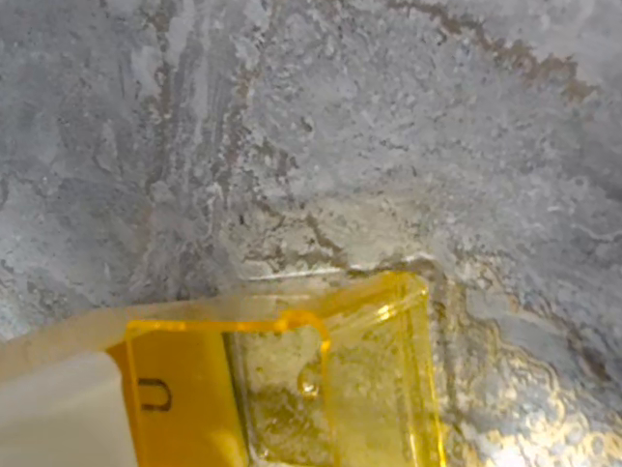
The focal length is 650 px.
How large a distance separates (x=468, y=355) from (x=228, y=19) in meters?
0.09

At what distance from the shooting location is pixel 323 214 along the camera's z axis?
0.488 feet

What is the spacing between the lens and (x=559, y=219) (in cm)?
11.3

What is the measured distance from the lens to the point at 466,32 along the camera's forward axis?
0.12 meters

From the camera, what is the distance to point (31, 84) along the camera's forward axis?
0.711 ft

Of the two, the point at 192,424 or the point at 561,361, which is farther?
the point at 192,424

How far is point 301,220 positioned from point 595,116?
0.07 metres

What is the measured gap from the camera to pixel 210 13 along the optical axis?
16.3 centimetres

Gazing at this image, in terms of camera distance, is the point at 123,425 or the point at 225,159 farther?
the point at 225,159

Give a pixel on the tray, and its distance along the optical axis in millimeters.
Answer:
(345,411), 135 millimeters

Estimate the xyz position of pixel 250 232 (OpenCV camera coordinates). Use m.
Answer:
(-0.013, -0.001, 0.164)

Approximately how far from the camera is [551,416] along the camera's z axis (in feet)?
0.39

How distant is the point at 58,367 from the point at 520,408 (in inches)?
3.48

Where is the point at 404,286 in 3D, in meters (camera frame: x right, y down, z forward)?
(0.020, 0.010, 0.134)

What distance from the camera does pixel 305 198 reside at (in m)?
0.15

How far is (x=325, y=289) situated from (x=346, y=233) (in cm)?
1.4

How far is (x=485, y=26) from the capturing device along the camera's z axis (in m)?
0.12

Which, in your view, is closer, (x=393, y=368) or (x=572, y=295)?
(x=572, y=295)
